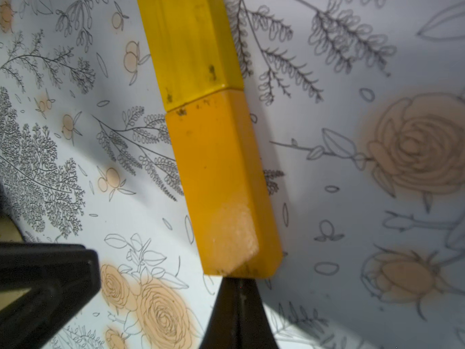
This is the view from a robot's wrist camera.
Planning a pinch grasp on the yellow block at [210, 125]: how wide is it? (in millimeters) 31
